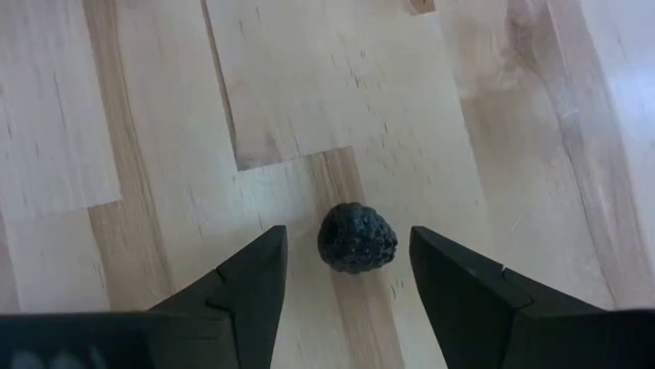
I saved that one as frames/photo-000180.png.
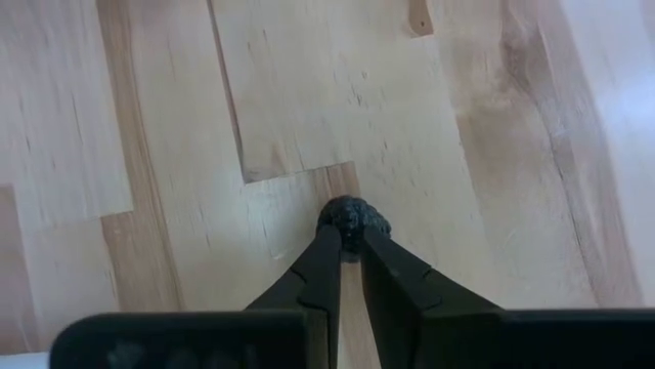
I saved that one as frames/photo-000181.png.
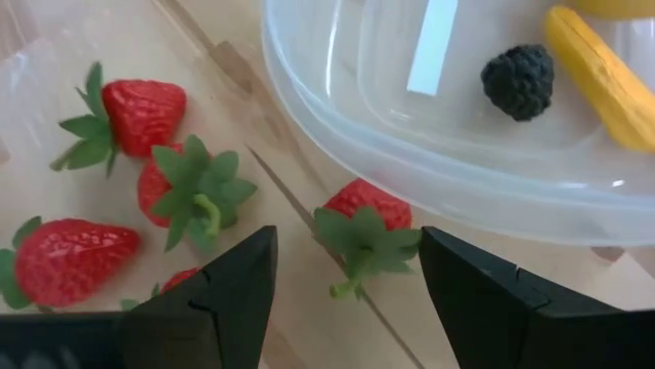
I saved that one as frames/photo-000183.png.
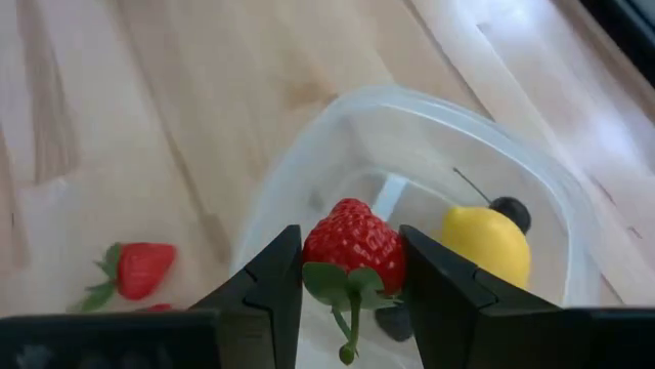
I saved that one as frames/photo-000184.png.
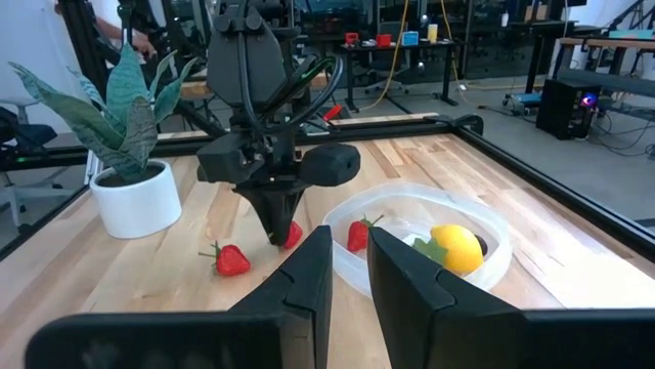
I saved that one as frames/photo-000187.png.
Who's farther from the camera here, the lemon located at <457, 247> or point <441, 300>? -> The lemon located at <457, 247>
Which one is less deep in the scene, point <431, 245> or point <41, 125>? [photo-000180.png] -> Point <431, 245>
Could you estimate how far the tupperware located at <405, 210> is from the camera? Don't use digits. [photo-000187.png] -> Seventeen inches
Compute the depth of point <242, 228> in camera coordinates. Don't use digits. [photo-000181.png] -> Five inches
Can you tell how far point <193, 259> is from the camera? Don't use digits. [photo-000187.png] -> Fifteen inches
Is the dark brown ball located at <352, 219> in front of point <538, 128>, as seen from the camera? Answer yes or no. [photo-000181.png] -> Yes
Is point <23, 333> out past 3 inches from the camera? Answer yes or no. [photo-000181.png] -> Yes
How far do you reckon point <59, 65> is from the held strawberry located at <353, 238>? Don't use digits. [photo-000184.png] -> Ten inches
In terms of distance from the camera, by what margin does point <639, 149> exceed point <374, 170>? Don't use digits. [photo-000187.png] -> Eighty-two inches
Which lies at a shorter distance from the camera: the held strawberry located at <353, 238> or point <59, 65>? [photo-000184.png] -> The held strawberry located at <353, 238>
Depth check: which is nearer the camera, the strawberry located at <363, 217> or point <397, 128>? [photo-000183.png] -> The strawberry located at <363, 217>
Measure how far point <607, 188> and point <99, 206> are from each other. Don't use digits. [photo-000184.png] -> Fourteen inches
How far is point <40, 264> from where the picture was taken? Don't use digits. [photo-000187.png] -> Fifteen inches
